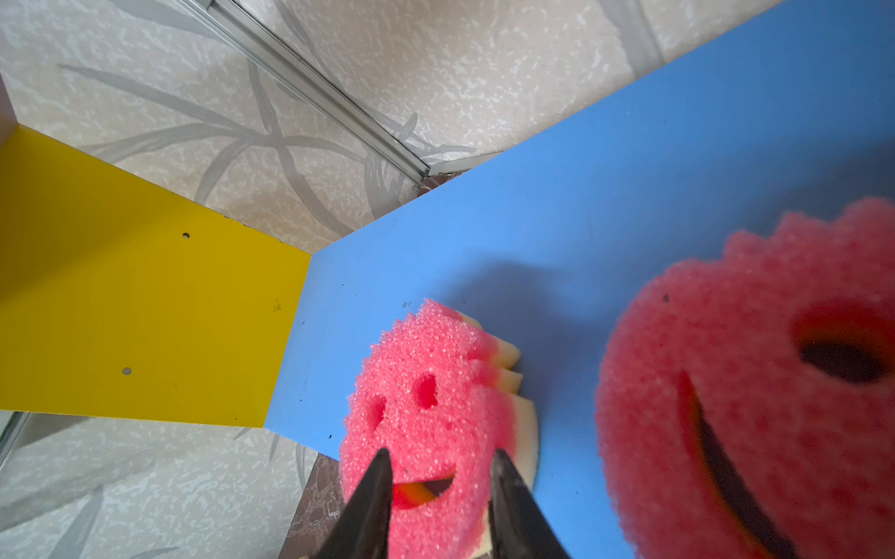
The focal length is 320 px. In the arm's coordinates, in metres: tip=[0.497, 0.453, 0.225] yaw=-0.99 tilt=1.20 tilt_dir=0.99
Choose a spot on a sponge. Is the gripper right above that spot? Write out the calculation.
Sponge: pixel (747, 387)
Where the gripper would land: (462, 464)
Error right in the image ≈ 0.075 m
Error up in the image ≈ 0.012 m
Image right, in the arm's axes = (cos(yaw), sin(yaw)) = (cos(-0.99), sin(-0.99)) = (0.549, -0.836)
Image up, in the arm's axes = (-sin(yaw), cos(yaw)) = (0.836, 0.549)
Move = error right * image right + error up * image up = 0.075 * (0.549, -0.836) + 0.012 * (0.836, 0.549) = (0.051, -0.056) m
Target = tip + move = (0.497, 0.453) + (0.051, -0.056) = (0.548, 0.397) m
Distance to move = sqrt(0.051^2 + (-0.056)^2) = 0.076 m
Lined up (within 0.02 m)? 0.076 >= 0.02, so no
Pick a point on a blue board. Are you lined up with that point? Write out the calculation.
Blue board: pixel (756, 131)
Where the gripper would land: (462, 464)
Error right in the image ≈ 0.110 m
Error up in the image ≈ 0.099 m
Image right, in the arm's axes = (cos(yaw), sin(yaw)) = (cos(-0.99), sin(-0.99)) = (0.549, -0.836)
Image up, in the arm's axes = (-sin(yaw), cos(yaw)) = (0.836, 0.549)
Move = error right * image right + error up * image up = 0.110 * (0.549, -0.836) + 0.099 * (0.836, 0.549) = (0.143, -0.038) m
Target = tip + move = (0.497, 0.453) + (0.143, -0.038) = (0.640, 0.415) m
Distance to move = sqrt(0.143^2 + (-0.038)^2) = 0.148 m
Lined up (within 0.02 m)? 0.148 >= 0.02, so no
